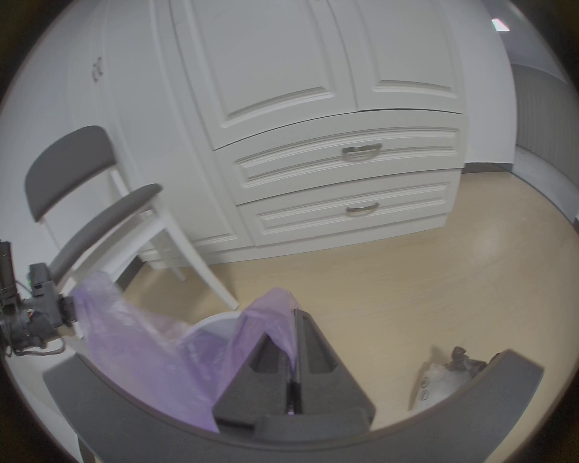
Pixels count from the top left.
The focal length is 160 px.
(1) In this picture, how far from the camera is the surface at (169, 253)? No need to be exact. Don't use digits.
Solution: six hundred fifty-one millimetres
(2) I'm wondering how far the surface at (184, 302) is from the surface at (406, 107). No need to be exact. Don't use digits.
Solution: nine hundred ninety-nine millimetres
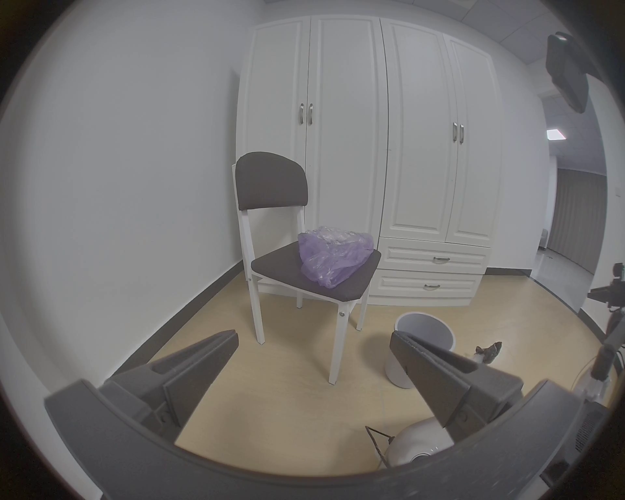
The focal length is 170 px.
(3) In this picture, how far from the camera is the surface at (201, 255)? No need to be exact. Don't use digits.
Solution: nine hundred one millimetres
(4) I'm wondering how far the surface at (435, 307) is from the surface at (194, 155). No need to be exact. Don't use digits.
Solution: one thousand seven hundred twenty-seven millimetres
